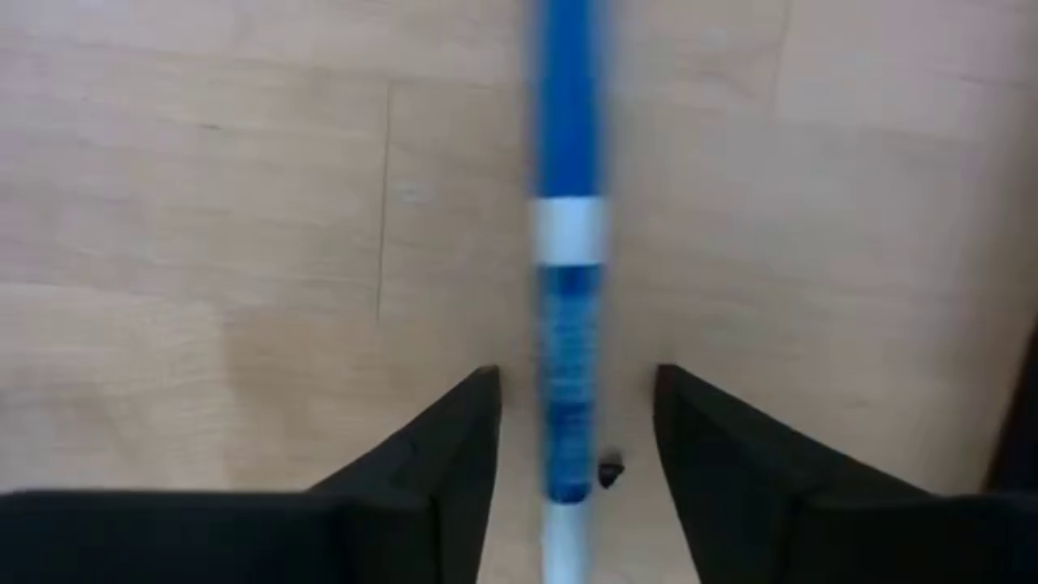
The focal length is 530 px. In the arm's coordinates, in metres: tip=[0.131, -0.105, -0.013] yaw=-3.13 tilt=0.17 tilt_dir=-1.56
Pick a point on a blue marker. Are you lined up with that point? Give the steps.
Blue marker: at (566, 309)
Where the gripper would land: (573, 384)
Error right in the picture ≈ -0.002 m
Error up in the picture ≈ 0.018 m
Picture right, in the arm's axes = (cos(yaw), sin(yaw)) = (cos(-3.13), sin(-3.13)) = (-1.000, -0.012)
Picture up, in the arm's axes = (-sin(yaw), cos(yaw)) = (0.012, -1.000)
Move = error right × picture right + error up × picture up = -0.002 × (-1.000, -0.012) + 0.018 × (0.012, -1.000) = (0.002, -0.018) m
New position = tip + move = (0.131, -0.105) + (0.002, -0.018) = (0.133, -0.123) m
Length of the move = √(0.002² + (-0.018)²) = 0.018 m
Lined up (within 0.02 m)? 0.018 < 0.02, so yes
